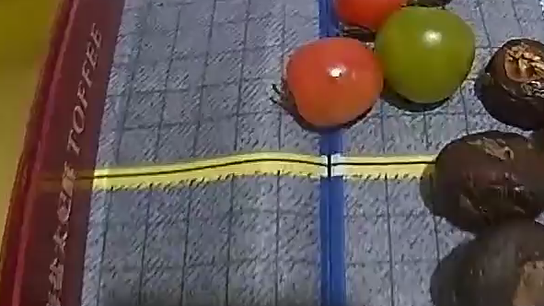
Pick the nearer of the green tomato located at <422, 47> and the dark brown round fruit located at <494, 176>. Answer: The dark brown round fruit.
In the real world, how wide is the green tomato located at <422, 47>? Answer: Approximately 3.5 centimeters.
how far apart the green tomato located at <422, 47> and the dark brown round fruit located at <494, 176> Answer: Approximately 5.5 centimeters.
